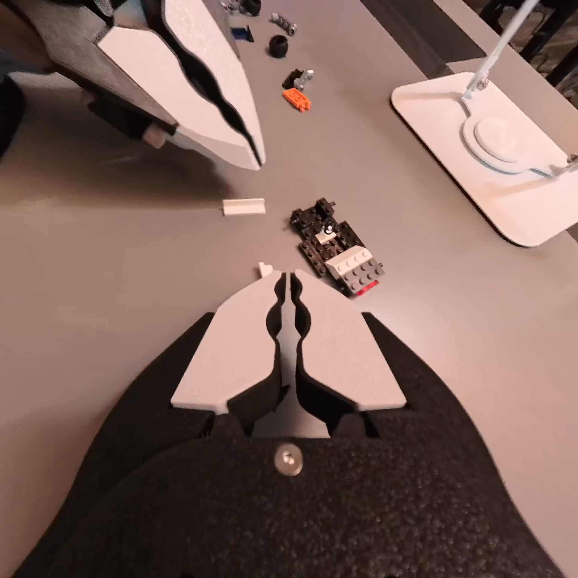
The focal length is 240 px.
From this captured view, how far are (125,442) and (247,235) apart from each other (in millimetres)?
155

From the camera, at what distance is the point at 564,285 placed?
0.728 ft

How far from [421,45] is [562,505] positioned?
1.644 feet

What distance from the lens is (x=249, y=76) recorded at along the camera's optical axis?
0.26 meters

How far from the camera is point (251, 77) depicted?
0.26m

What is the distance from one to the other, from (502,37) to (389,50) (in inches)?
4.95

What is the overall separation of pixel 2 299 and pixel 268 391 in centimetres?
18.9

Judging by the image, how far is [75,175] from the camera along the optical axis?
185mm

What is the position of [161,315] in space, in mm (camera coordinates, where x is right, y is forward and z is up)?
(-84, 160, -17)

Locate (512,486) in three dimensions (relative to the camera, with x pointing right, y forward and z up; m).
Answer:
(0.144, 0.157, -0.128)

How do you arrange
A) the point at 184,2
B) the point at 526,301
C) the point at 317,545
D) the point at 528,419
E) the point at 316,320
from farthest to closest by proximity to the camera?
1. the point at 526,301
2. the point at 528,419
3. the point at 184,2
4. the point at 316,320
5. the point at 317,545

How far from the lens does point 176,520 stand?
1.64 inches

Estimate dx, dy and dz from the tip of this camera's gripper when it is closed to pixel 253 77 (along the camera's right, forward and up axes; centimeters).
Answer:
(-3.7, 11.1, 21.4)

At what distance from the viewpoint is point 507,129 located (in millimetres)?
271

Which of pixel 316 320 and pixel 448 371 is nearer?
pixel 316 320

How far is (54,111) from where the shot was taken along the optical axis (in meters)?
0.20

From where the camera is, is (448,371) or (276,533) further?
(448,371)

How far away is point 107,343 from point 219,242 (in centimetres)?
9.7

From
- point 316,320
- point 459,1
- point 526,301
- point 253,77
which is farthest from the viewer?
point 459,1

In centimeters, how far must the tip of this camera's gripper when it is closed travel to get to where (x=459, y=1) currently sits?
59.4

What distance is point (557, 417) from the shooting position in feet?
0.58

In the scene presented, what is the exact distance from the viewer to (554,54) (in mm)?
1960

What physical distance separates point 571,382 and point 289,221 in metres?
0.25

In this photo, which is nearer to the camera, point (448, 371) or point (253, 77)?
point (448, 371)

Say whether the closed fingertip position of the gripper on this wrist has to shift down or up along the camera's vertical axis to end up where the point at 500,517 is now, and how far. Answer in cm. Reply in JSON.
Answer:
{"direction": "down", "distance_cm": 5.1}

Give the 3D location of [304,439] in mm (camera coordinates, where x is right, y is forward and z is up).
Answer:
(3, 53, -33)

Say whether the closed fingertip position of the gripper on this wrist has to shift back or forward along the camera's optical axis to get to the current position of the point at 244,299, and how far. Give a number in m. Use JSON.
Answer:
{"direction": "back", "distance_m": 0.041}
